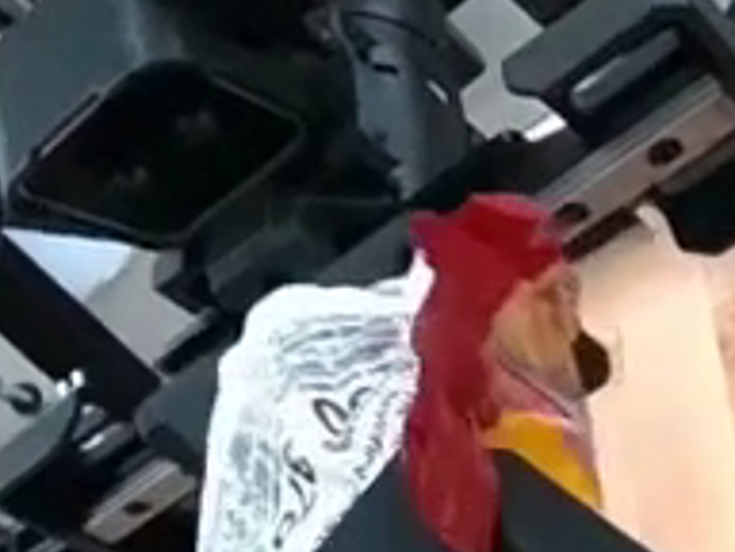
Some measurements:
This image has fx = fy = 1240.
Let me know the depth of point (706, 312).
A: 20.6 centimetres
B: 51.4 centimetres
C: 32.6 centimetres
B
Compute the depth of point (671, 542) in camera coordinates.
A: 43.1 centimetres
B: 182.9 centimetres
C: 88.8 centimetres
A
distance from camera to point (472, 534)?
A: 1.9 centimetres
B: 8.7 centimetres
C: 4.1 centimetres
B
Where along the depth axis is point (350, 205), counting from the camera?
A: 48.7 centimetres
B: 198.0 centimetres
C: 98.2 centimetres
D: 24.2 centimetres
D
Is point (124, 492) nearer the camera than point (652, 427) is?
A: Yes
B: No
A
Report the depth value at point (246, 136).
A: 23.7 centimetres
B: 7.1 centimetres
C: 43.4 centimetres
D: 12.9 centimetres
A
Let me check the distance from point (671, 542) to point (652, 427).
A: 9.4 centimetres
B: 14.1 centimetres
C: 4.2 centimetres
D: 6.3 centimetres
D
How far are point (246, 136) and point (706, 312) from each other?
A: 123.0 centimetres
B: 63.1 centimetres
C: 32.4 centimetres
C
